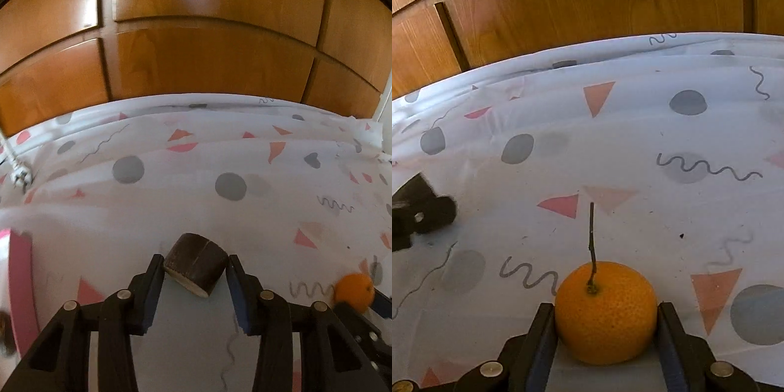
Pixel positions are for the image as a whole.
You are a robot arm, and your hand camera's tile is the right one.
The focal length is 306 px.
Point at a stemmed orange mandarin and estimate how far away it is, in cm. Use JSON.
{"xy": [605, 312], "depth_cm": 9.8}
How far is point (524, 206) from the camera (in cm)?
18.3
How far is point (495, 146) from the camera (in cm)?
23.6
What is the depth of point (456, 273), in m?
0.157
